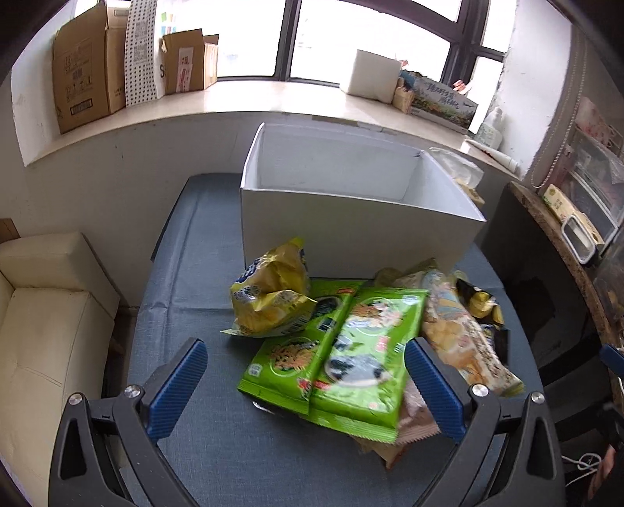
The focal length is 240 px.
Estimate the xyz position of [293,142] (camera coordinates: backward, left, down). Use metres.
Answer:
(-0.349, 0.023, -0.207)

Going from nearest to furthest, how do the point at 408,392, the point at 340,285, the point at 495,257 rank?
the point at 408,392
the point at 340,285
the point at 495,257

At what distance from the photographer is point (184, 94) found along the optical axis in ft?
1.553

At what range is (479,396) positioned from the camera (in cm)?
6.0

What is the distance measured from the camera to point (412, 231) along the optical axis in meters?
0.244

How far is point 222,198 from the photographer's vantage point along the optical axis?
378mm

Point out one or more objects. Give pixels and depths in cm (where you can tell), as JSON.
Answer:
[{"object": "cream sofa", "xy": [42, 312]}, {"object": "empty white box", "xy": [351, 218], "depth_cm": 22.6}, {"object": "yellow bag", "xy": [269, 293], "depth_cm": 20.6}]

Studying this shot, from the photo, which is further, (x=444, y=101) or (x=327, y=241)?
(x=444, y=101)

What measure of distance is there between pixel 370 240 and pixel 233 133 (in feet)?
1.055

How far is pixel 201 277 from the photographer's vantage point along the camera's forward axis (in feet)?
0.891

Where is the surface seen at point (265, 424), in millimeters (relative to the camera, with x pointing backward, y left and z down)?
(-184, 38, 140)

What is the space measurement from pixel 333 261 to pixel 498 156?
2.393 ft

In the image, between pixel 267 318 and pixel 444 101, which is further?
pixel 444 101

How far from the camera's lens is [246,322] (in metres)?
0.212

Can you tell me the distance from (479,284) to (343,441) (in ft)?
1.098

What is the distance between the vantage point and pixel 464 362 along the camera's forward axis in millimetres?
165

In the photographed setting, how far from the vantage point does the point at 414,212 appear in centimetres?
22.3

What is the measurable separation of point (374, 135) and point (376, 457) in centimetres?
51.0
